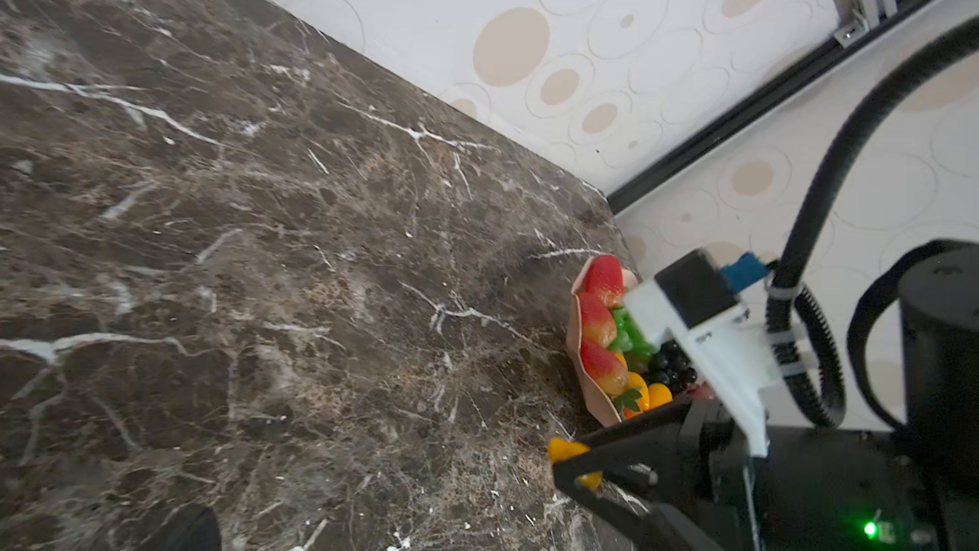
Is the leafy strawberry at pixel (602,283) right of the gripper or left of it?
right
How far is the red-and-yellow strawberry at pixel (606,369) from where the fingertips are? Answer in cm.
34.6
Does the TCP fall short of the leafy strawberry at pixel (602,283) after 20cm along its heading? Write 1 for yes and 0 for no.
1
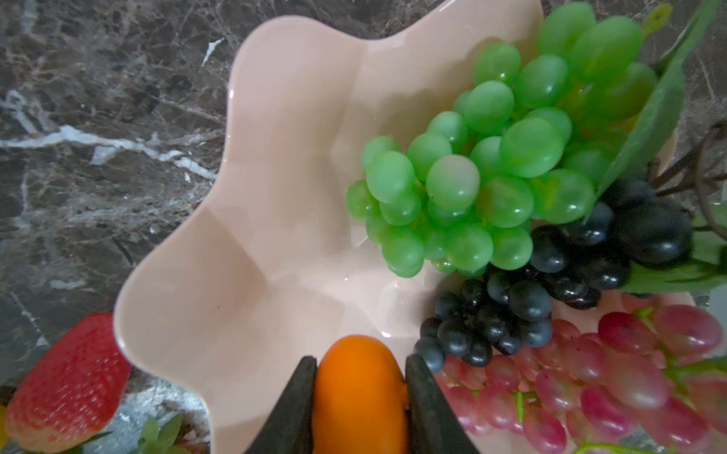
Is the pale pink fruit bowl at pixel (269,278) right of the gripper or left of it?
left
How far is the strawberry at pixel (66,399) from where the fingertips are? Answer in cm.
13.8
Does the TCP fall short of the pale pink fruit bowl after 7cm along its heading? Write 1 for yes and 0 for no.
0
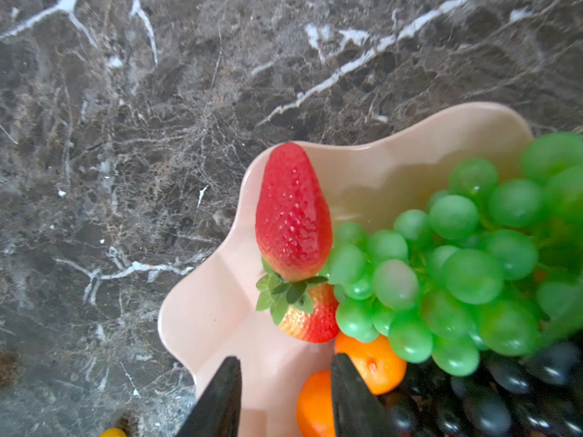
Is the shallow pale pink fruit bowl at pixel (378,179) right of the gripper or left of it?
right
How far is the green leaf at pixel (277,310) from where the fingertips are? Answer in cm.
4.8
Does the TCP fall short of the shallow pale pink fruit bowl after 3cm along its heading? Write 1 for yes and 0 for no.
1
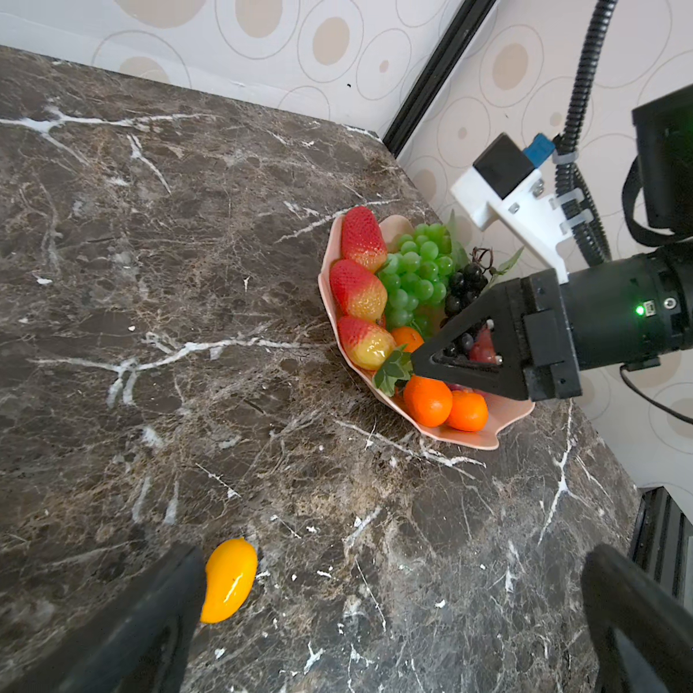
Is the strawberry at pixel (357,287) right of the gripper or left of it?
left
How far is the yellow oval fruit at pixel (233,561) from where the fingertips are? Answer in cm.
16.1
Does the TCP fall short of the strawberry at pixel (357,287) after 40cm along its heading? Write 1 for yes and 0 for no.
0
